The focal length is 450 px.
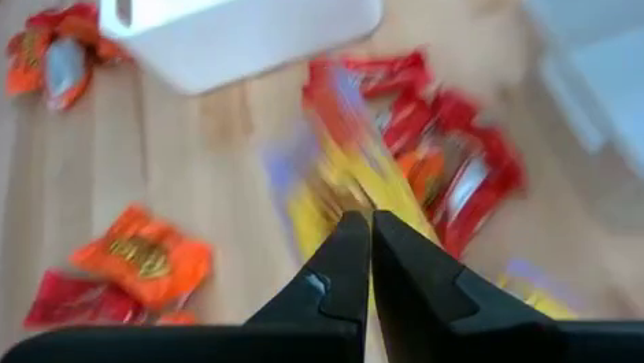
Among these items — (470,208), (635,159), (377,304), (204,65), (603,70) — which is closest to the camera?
(377,304)

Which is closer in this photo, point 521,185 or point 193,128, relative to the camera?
point 521,185

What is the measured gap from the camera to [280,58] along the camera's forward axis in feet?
1.097

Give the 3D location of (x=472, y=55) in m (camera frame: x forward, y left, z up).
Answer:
(0.307, -0.106, 0.089)

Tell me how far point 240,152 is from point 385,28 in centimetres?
14.5

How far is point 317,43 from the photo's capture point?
0.329 meters

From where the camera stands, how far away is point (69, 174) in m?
0.355

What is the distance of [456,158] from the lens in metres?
0.279

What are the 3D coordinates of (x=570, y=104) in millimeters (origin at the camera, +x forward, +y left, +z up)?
(219, -125, 39)

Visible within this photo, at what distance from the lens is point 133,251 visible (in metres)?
0.287

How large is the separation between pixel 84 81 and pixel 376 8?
0.844 feet

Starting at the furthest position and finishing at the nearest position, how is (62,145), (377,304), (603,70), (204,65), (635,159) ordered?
(62,145) > (204,65) > (603,70) > (635,159) > (377,304)

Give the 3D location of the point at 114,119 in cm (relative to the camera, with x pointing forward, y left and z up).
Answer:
(36.7, 16.9, 5.1)

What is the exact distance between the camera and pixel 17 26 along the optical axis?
45.3cm

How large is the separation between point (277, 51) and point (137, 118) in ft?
0.423

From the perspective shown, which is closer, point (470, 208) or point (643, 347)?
point (643, 347)

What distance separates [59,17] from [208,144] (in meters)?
0.204

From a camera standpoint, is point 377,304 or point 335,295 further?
point 377,304

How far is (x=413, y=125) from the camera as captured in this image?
27.8 centimetres

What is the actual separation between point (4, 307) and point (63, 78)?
183 mm

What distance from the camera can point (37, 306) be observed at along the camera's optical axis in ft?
0.971

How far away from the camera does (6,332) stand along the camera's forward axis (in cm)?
31.2

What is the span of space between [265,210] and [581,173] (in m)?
0.194
